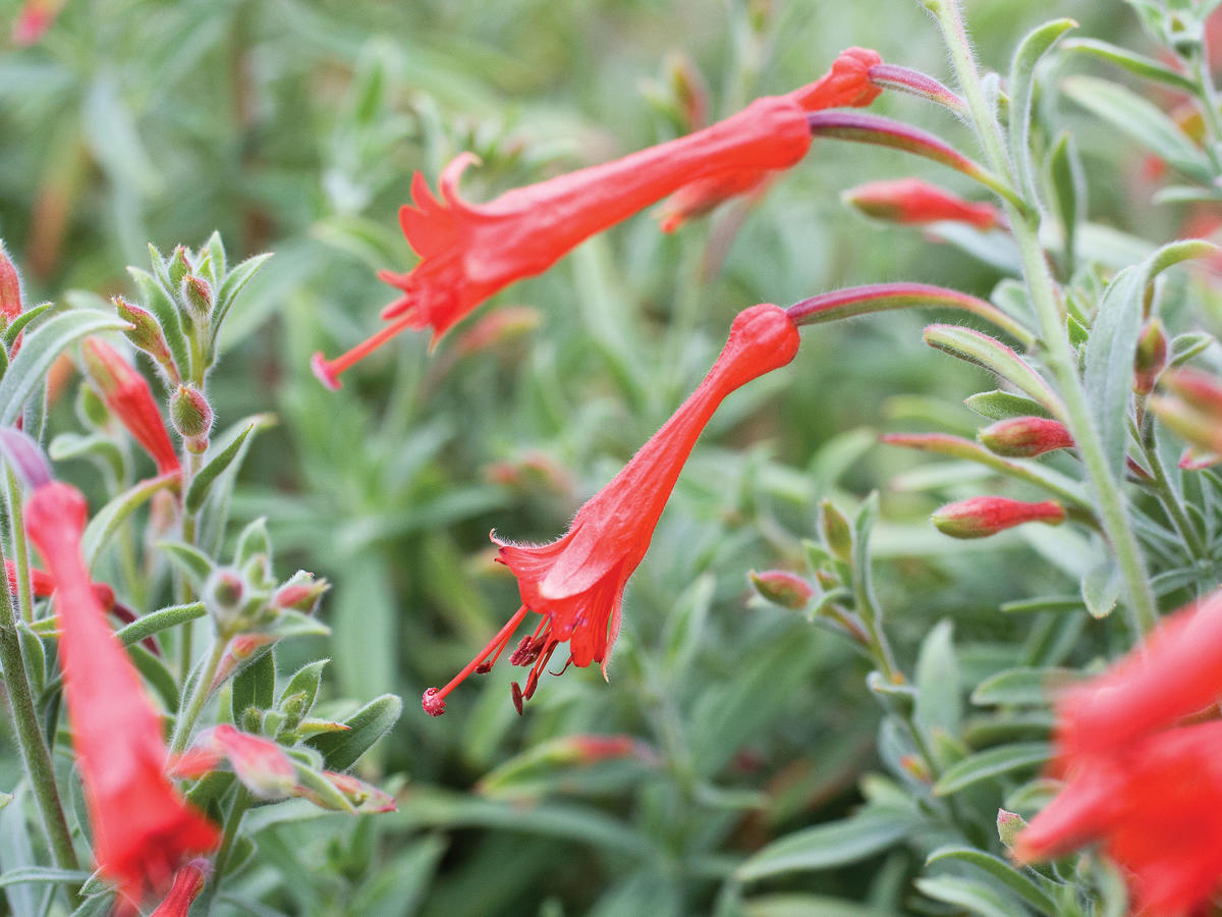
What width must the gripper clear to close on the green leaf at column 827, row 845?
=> 0.3 cm
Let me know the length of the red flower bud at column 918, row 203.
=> 1.2 cm
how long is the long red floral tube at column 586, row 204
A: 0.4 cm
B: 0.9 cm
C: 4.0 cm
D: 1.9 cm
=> C: 4.0 cm
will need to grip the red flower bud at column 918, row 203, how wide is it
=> 0.3 cm
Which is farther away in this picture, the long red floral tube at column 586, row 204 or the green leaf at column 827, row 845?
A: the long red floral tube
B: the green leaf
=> B: the green leaf
